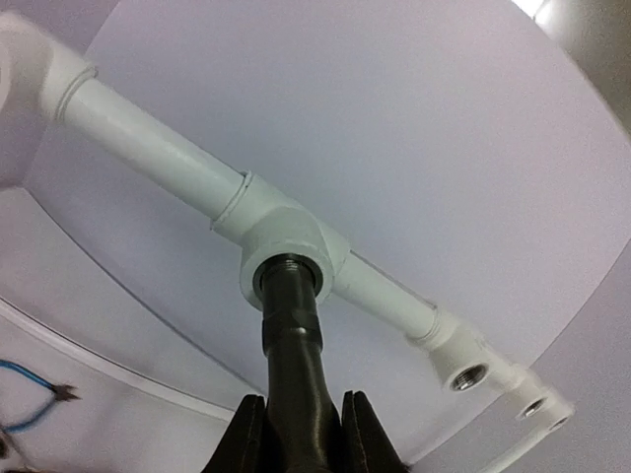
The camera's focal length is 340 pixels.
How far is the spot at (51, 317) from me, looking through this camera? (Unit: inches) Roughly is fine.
16 in from the camera.
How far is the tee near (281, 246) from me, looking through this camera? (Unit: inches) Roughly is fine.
5 in from the camera.
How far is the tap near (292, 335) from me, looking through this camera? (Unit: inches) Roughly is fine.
4 in from the camera.
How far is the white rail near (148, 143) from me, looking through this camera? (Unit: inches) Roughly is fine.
5 in from the camera.
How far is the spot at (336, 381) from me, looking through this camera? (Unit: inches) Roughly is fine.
25 in from the camera.
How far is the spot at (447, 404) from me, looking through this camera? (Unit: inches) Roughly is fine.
26 in from the camera.
